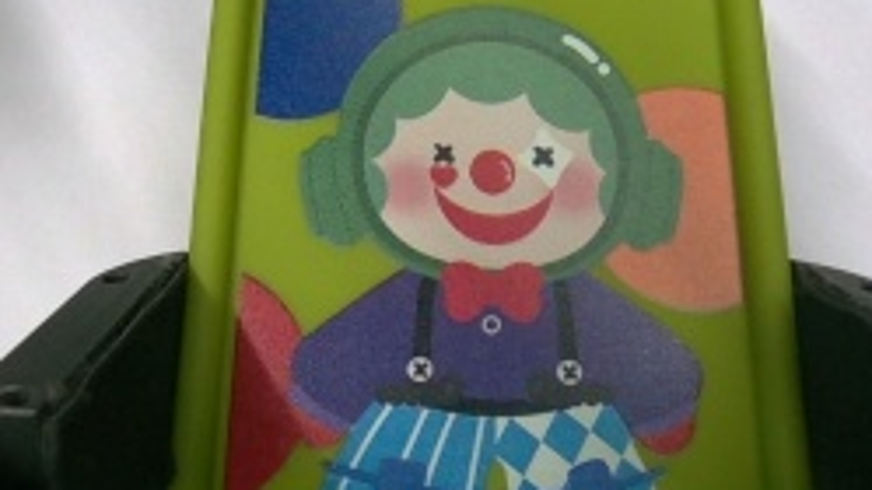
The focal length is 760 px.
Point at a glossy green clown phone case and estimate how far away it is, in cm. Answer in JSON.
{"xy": [492, 477], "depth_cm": 7.8}
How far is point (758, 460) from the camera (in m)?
0.078
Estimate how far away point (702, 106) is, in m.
0.089
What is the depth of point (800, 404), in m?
0.079
